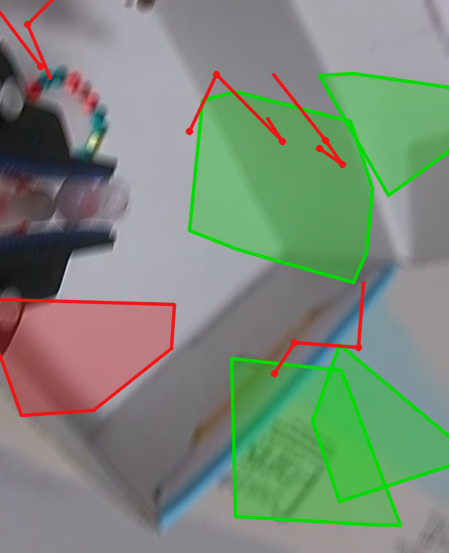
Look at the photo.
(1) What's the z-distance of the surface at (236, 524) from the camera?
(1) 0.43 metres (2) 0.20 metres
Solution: 1
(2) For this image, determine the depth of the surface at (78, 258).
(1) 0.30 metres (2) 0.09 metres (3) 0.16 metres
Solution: 1
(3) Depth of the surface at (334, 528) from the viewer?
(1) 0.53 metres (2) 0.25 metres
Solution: 1
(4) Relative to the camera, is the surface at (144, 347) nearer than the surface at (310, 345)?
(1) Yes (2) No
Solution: 2
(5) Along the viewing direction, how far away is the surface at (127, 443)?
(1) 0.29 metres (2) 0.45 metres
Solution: 1
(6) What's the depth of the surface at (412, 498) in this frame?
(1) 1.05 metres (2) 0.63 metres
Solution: 2
